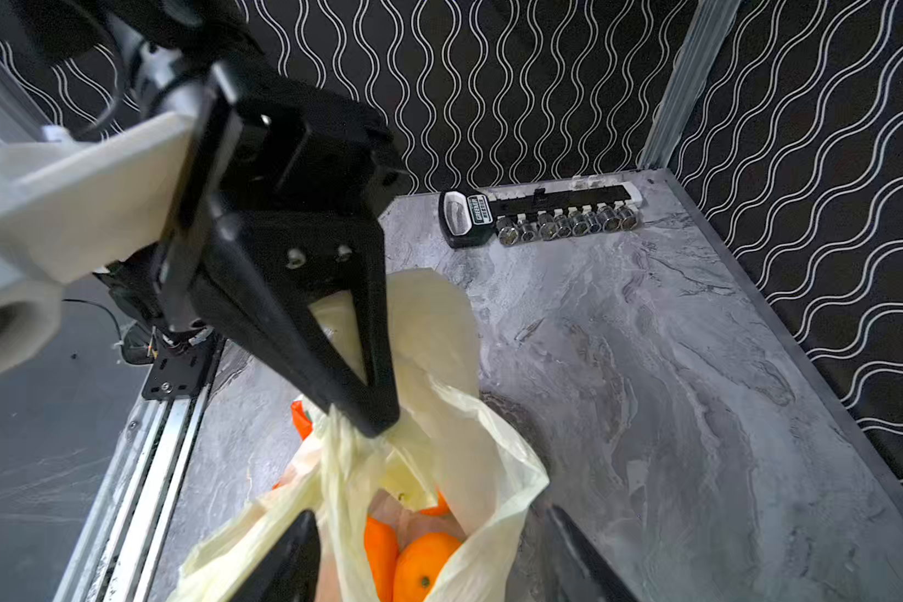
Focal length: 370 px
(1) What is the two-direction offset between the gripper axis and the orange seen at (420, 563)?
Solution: 1.1 cm to the left, then 20.4 cm down.
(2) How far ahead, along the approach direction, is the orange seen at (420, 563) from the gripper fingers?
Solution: 12.0 cm.
